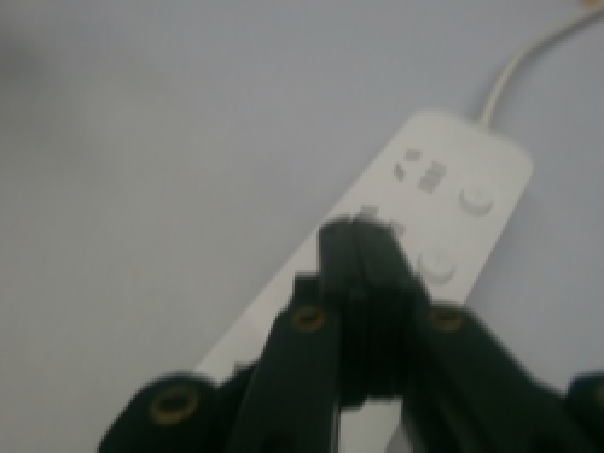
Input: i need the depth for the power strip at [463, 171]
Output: 19.4 centimeters
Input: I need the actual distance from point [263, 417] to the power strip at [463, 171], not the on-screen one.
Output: 17.2 centimeters
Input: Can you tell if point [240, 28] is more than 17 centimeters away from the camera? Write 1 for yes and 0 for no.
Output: 1
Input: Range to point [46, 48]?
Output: 29.3 centimeters
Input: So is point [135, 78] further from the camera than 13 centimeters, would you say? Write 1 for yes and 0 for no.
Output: 1
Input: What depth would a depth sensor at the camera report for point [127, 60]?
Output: 28.7 centimeters
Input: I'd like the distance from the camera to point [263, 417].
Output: 5.2 centimeters
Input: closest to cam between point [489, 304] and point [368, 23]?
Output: point [489, 304]
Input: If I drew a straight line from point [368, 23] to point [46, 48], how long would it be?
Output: 23.9 centimeters
